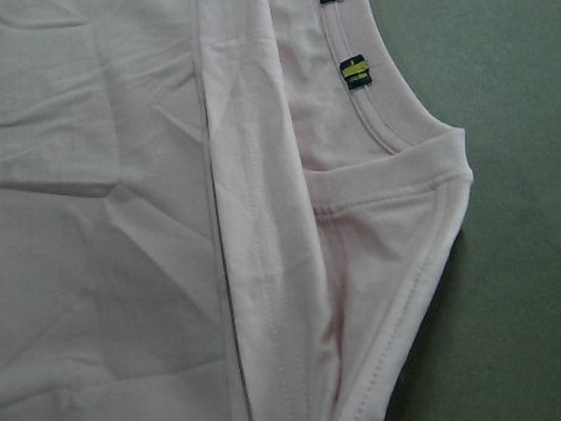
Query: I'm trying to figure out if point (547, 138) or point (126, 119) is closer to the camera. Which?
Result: point (547, 138)
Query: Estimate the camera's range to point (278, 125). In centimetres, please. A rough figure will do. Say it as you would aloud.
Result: twenty-five centimetres
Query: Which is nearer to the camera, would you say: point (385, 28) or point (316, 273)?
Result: point (316, 273)
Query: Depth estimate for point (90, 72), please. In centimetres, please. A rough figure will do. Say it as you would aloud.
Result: thirty-one centimetres
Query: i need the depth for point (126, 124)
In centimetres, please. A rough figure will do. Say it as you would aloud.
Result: twenty-eight centimetres
